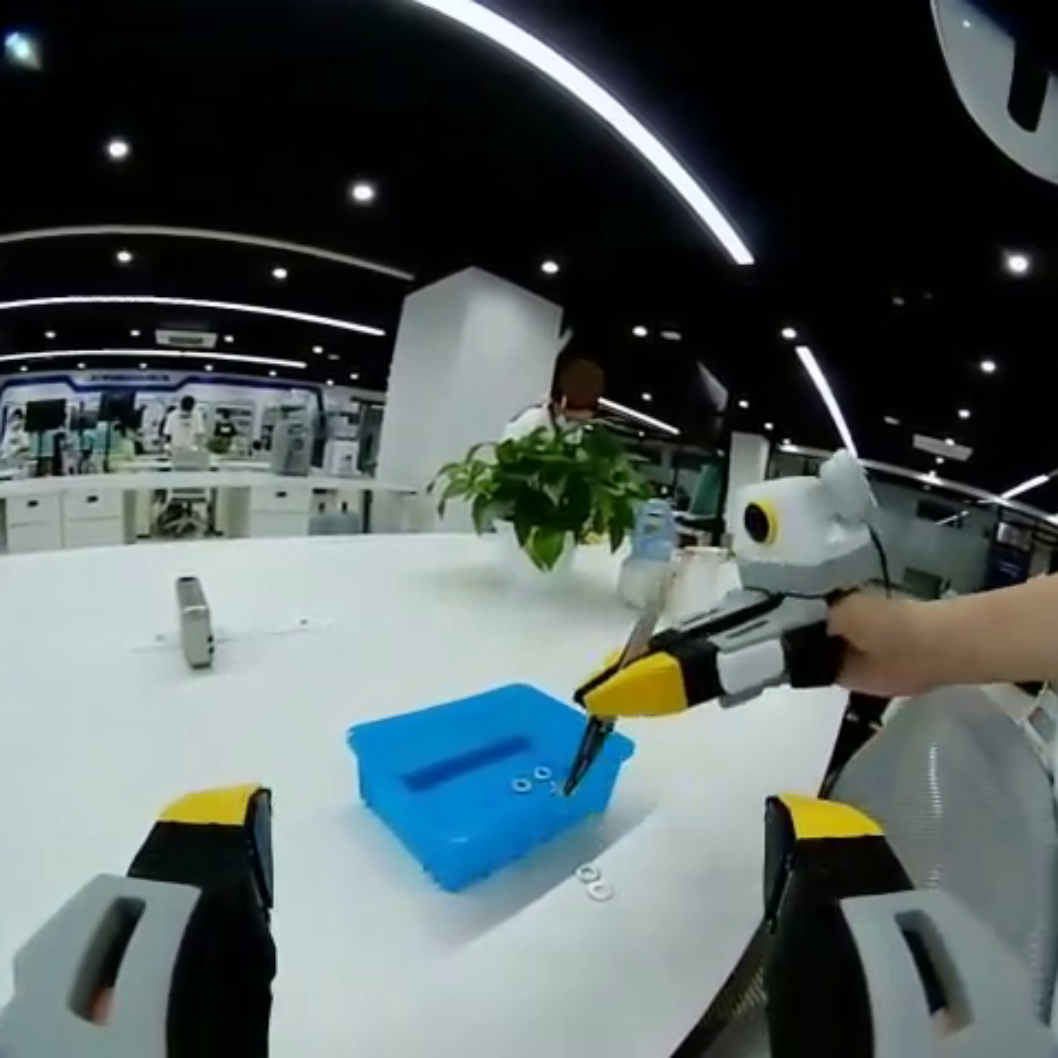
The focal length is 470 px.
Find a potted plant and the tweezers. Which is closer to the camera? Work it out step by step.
Potted plant: at (554, 492), depth ≈ 73.8 cm
Tweezers: at (587, 752), depth ≈ 22.1 cm
Depths: 22.1 < 73.8
Answer: tweezers
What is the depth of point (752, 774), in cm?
36.2
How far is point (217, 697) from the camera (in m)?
0.352
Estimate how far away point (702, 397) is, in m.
1.961
